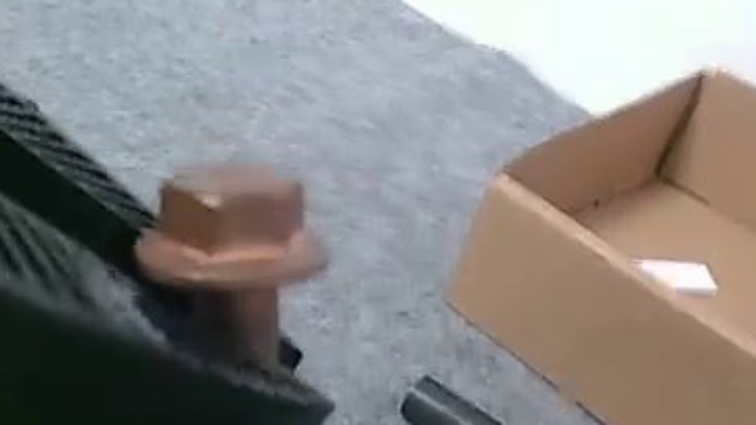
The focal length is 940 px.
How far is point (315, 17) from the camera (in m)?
0.60
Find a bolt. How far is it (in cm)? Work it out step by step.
Location: (229, 239)
Edge pixels: (161, 213), (296, 281)
Span in the image = √((296 − 161)² + (281 − 213)²) = 151 px
Real span ≈ 1.8 cm
Depth = focal length × real span / span in the image = 940 × 1.8 / 151 = 11.2 cm
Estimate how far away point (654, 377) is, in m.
0.35
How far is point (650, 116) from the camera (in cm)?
45.0
